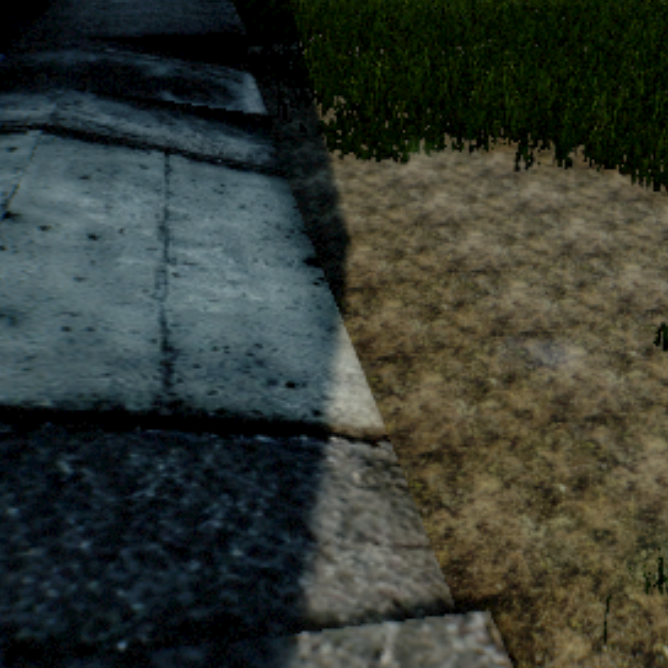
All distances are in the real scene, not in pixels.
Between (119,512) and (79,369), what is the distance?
1097 mm

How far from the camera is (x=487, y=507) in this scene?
4004mm

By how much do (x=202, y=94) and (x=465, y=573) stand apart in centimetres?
783

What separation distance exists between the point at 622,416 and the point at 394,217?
3.34 meters

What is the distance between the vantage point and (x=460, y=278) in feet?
20.0

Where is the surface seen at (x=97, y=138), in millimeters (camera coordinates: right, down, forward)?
(-2196, -1908, 7840)

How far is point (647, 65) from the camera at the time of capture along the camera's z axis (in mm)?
11228

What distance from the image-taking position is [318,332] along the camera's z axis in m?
5.44

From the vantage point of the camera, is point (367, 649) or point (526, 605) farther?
point (526, 605)

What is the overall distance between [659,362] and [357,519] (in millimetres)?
2334

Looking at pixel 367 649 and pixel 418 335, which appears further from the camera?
pixel 418 335

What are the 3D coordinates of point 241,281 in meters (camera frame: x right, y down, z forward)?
(-0.62, -0.41, 5.86)

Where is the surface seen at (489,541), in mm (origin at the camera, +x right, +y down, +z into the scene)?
(761, 968, 3814)

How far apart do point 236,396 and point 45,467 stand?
108cm

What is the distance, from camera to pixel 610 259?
6205 mm

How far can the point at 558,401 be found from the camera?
4.66 m

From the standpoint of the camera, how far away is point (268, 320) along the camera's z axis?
5.43 meters

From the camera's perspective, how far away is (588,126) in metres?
8.70

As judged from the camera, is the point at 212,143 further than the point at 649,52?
No

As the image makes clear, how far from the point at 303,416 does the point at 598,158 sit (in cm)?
515

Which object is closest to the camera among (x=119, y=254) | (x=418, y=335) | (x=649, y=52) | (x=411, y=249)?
(x=418, y=335)

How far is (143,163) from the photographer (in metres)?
7.55

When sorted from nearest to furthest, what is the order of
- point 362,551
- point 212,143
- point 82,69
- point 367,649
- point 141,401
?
point 367,649 → point 362,551 → point 141,401 → point 212,143 → point 82,69
